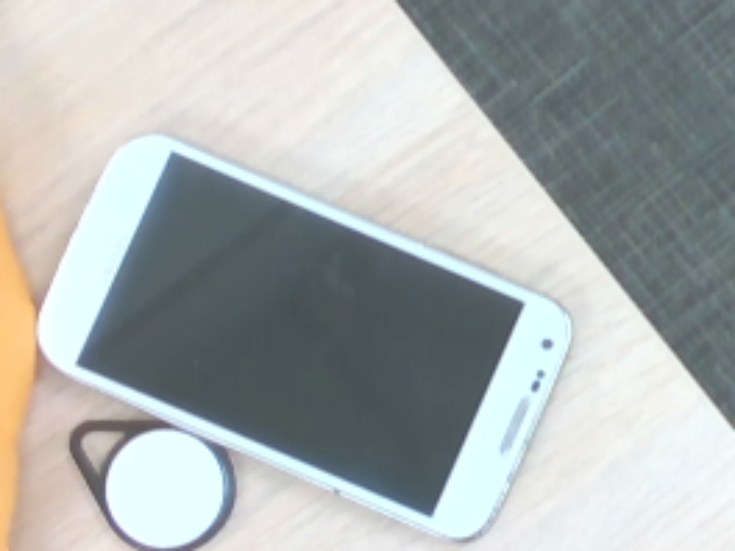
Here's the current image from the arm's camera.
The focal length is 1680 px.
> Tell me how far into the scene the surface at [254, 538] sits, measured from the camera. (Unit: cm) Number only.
39.2
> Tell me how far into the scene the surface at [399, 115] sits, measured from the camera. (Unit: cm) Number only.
39.8
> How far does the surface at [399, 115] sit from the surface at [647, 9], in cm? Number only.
64.2
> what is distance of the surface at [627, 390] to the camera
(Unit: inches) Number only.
15.2
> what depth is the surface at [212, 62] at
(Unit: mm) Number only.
404
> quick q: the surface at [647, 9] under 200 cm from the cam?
Yes.
